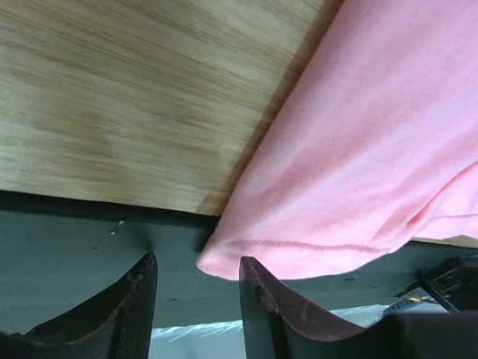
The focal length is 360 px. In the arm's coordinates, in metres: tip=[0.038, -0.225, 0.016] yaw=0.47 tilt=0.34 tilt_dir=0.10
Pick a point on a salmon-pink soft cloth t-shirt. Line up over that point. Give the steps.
Salmon-pink soft cloth t-shirt: pixel (376, 157)
Going straight down, the gripper lands at: (196, 253)
Gap right in the image: about 0.068 m
Gap up in the image: about 0.039 m
Image right, in the arm's axes = (cos(yaw), sin(yaw)) = (cos(0.47), sin(0.47)) = (0.892, 0.453)
Image up, in the arm's axes = (-sin(yaw), cos(yaw)) = (-0.453, 0.892)
Move = gap right * image right + gap up * image up = 0.068 * (0.892, 0.453) + 0.039 * (-0.453, 0.892) = (0.043, 0.066) m
Goal = tip + move = (0.038, -0.225) + (0.043, 0.066) = (0.081, -0.159) m
Length of the move = sqrt(0.043^2 + 0.066^2) = 0.079 m
Lined up to begin with (within 0.02 m)? 0.079 >= 0.02, so no
